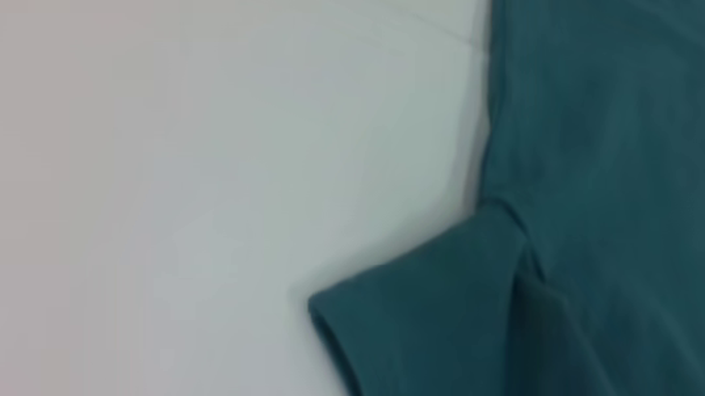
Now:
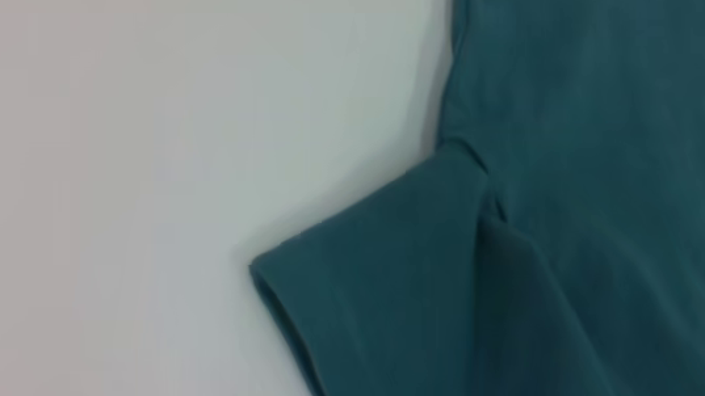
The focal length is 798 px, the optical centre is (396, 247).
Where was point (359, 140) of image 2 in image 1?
[406, 199]
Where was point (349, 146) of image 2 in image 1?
[398, 204]
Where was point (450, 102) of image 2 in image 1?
[489, 166]
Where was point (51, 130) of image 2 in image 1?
[136, 183]
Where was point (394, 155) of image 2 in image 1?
[438, 213]
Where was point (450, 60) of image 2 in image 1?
[488, 127]
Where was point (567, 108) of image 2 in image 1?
[595, 173]
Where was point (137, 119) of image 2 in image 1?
[210, 175]
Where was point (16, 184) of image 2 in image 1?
[105, 232]
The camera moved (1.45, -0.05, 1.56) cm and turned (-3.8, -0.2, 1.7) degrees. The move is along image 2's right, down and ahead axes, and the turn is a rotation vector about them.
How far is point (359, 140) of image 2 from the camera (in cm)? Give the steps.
In image 1: (406, 199)
Lens distortion: small
With the camera's turn undone = (406, 199) rotated by (3.8, 0.2, -1.7) degrees = (407, 145)
Parallax in x = 407 − 359 = 48 px
Pixels from centre = 407 − 396 = 11 px
Depth = (focal length × move right − pixels from centre × move ahead) ÷ parallax = (798 × 1.45 − 11 × 1.56) ÷ 48 = (1157.1 − 17.16) ÷ 48 = 1139.94 ÷ 48 = 23.7 cm
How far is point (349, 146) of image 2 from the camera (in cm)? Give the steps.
In image 1: (398, 204)
Lens distortion: small
With the camera's turn undone = (398, 204) rotated by (3.8, 0.2, -1.7) degrees = (399, 151)
Parallax in x = 399 − 349 = 50 px
Pixels from centre = 399 − 396 = 3 px
Depth = (focal length × move right − pixels from centre × move ahead) ÷ parallax = (798 × 1.45 − 3 × 1.56) ÷ 50 = (1157.1 − 4.68) ÷ 50 = 1152.42 ÷ 50 = 23.0 cm
